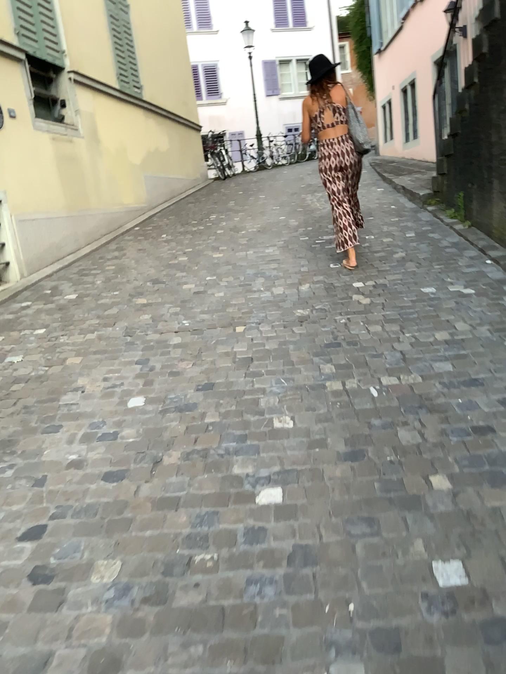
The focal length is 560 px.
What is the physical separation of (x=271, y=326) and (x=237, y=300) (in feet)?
2.13

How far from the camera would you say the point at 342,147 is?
14.9ft

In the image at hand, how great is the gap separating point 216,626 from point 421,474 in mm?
940

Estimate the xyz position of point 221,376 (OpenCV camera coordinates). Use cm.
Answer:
(-16, 25, 301)

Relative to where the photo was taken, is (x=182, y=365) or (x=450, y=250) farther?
(x=450, y=250)

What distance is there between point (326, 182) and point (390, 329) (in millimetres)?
1775

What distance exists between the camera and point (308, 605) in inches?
62.2

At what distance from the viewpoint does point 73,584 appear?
173 cm

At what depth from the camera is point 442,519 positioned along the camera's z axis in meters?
1.84

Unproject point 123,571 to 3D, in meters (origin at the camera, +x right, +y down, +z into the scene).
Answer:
(-0.40, 0.76, 1.76)

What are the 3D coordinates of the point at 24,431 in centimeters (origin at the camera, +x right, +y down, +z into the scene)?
(-107, 48, 264)

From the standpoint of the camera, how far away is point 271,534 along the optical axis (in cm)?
186

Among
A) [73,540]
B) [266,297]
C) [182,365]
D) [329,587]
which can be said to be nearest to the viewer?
[329,587]

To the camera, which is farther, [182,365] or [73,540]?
[182,365]

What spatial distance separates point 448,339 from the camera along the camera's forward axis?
10.3 ft

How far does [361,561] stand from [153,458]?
39.0 inches

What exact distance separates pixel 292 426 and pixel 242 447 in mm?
256

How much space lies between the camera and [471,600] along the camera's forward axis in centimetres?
154

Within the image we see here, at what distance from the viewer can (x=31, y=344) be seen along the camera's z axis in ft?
12.2

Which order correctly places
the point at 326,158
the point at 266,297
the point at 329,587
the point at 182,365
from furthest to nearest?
the point at 326,158 > the point at 266,297 > the point at 182,365 > the point at 329,587

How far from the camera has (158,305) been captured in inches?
167

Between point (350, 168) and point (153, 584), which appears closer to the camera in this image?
point (153, 584)

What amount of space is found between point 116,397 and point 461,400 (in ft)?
5.48
